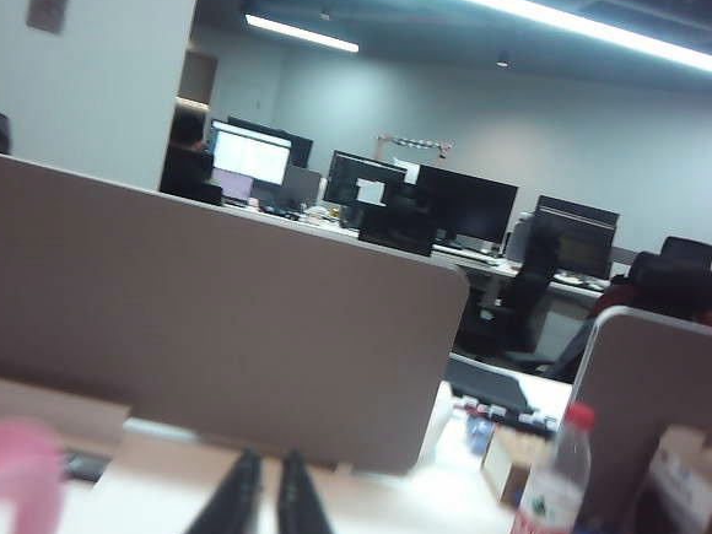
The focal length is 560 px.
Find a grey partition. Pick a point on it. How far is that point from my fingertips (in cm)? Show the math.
Where the fingertips would meet: pixel (274, 472), depth ≈ 9.6 cm
Grey partition: pixel (173, 318), depth ≈ 78.6 cm
Forward = object depth - fingertip depth = 78.6 - 9.6 = 69.0 cm
Right of the fingertips ≈ -20.6 cm
Down from the fingertips ≈ 5.3 cm
Total distance = √(forward² + right² + down²) = √(69.0² + (-20.6)² + 5.3²) = 72.2 cm
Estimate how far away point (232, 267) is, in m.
0.773
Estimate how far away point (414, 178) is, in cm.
376.5
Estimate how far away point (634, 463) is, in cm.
84.9
